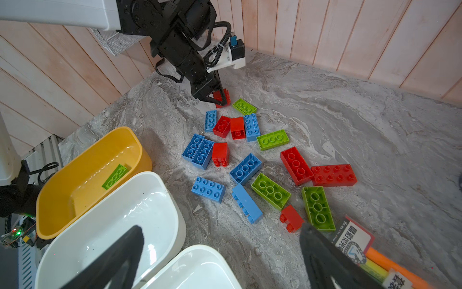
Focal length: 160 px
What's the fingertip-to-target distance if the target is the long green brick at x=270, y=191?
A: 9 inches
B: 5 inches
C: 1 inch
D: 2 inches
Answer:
A
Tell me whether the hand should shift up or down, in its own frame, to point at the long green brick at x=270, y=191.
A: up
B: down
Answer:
B
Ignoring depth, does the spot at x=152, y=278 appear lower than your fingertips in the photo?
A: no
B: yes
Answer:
B
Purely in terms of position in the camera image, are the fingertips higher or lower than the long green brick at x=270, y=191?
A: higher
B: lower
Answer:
B
